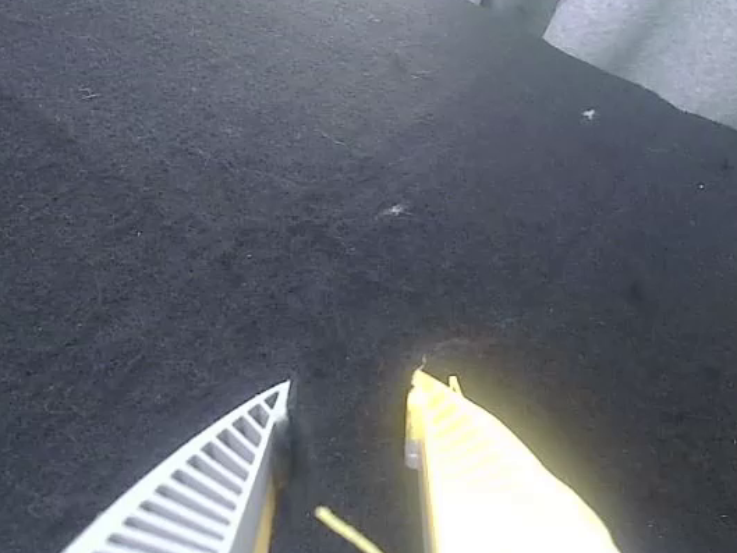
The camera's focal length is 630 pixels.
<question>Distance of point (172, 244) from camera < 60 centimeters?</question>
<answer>yes</answer>
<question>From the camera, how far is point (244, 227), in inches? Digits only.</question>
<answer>10</answer>
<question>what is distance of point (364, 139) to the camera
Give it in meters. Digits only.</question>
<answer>0.32</answer>
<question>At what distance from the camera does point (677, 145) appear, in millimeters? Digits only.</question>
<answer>372</answer>
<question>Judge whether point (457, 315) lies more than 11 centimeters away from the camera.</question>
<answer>yes</answer>
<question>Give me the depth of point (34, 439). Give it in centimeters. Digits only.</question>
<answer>19</answer>
